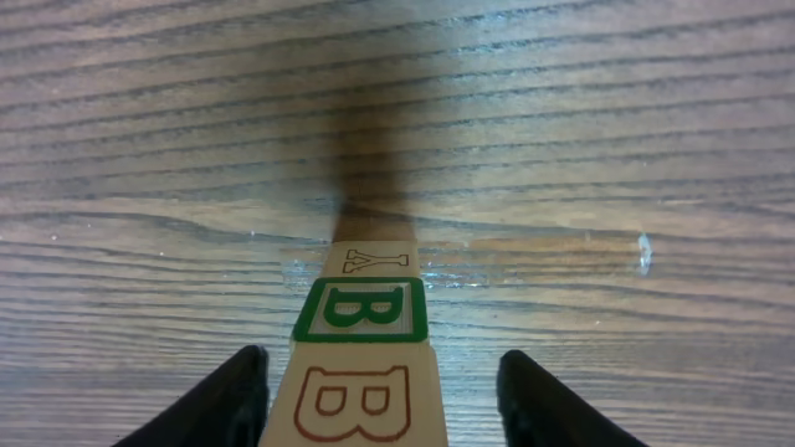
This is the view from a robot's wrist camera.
- Tell me the up/down offset of the tower near [360, 342] relative to the end effector's line of sight in the wrist image. Report lengths in centimetres. Format: JSON Use signs: + is down.
- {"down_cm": -1.3}
- Where does the tower near [360, 342] sit laterally compared with the fingertips (centimetres)? Format: JSON Positive means right.
- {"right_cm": -0.7}
- Say the depth of the tower near [360, 342]. Report lengths in centimetres. Format: JSON
- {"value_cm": 8.4}
